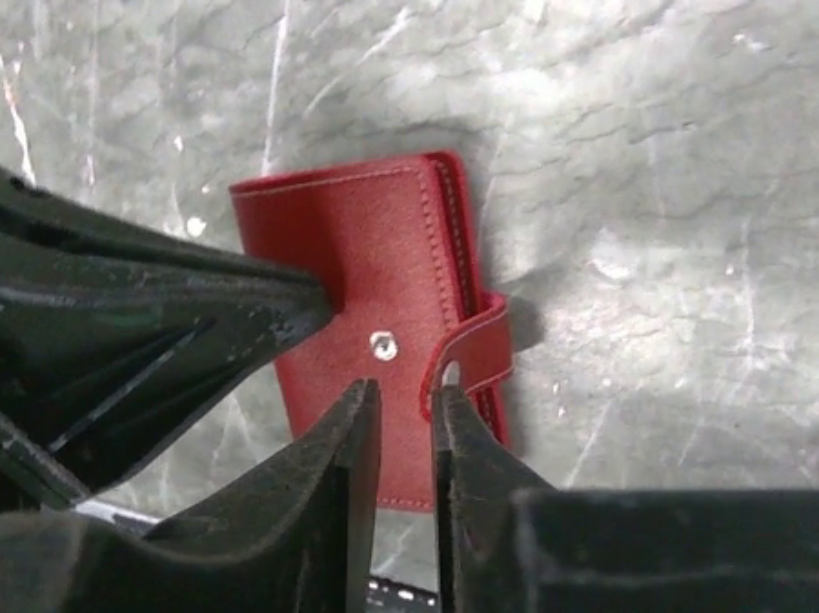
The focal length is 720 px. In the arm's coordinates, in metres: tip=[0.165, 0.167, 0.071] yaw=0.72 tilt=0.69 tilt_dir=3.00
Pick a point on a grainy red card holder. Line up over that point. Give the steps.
Grainy red card holder: at (381, 228)
Where the gripper would land: (529, 296)
Error right in the picture ≈ -0.037 m
Error up in the picture ≈ 0.019 m
Picture right, in the arm's axes = (cos(yaw), sin(yaw)) = (cos(0.72), sin(0.72)) = (0.752, 0.659)
Picture up, in the arm's axes = (-sin(yaw), cos(yaw)) = (-0.659, 0.752)
Move = error right * picture right + error up * picture up = -0.037 * (0.752, 0.659) + 0.019 * (-0.659, 0.752) = (-0.040, -0.010) m
New position = tip + move = (0.165, 0.167) + (-0.040, -0.010) = (0.125, 0.157) m
Distance to move = sqrt((-0.040)^2 + (-0.010)^2) = 0.041 m
Lined up before moving (within 0.02 m)? 0.041 >= 0.02, so no
